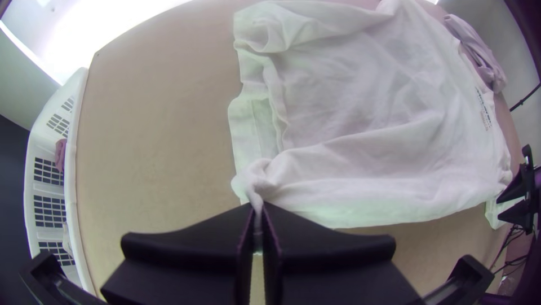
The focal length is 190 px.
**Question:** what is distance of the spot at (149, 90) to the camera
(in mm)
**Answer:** About 239 millimeters.

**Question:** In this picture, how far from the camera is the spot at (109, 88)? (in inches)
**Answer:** About 10.0 inches.

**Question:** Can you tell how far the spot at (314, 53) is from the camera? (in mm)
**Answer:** About 220 millimeters.

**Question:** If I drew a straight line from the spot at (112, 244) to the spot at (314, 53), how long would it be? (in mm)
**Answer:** About 365 millimeters.

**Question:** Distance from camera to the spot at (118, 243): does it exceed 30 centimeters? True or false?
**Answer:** False.

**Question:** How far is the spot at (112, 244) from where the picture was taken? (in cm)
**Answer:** About 18.4 centimeters.

